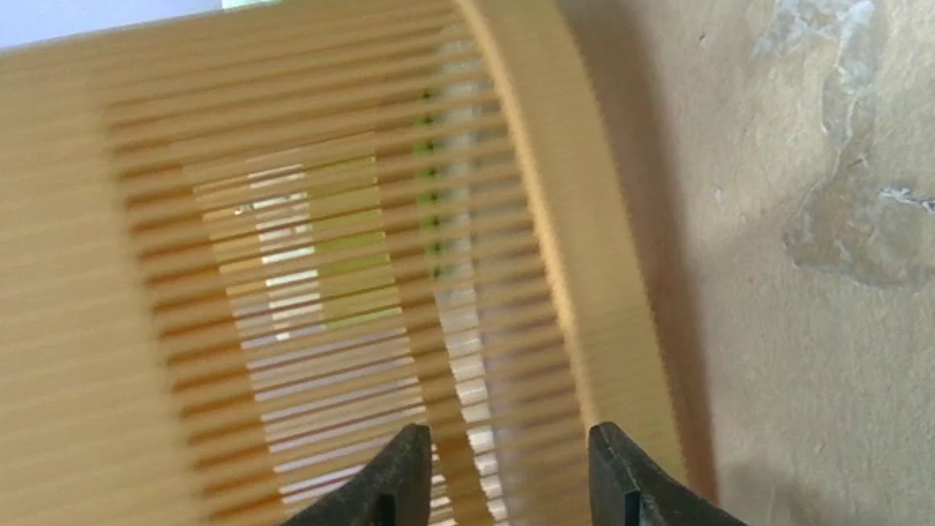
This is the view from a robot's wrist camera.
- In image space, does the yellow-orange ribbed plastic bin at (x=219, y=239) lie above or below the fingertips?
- Above
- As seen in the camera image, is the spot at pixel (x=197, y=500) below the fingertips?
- Yes
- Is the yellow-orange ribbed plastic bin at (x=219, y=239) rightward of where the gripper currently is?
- No
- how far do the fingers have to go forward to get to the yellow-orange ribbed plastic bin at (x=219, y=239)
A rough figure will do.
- Approximately 0.03 m
